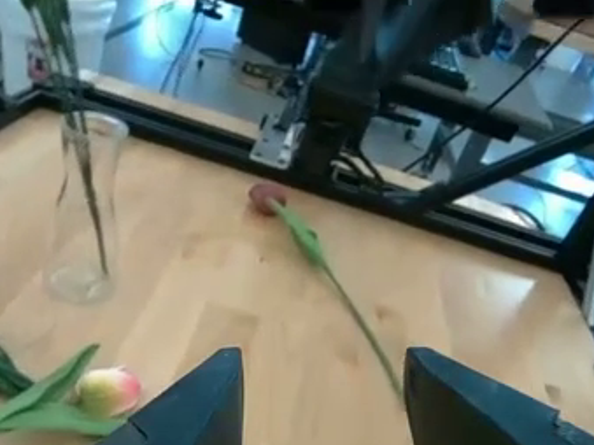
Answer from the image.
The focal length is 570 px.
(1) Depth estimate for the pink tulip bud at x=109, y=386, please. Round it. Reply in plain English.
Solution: That's 36 centimeters.
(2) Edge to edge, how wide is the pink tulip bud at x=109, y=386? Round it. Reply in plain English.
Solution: Something like 4 centimeters.
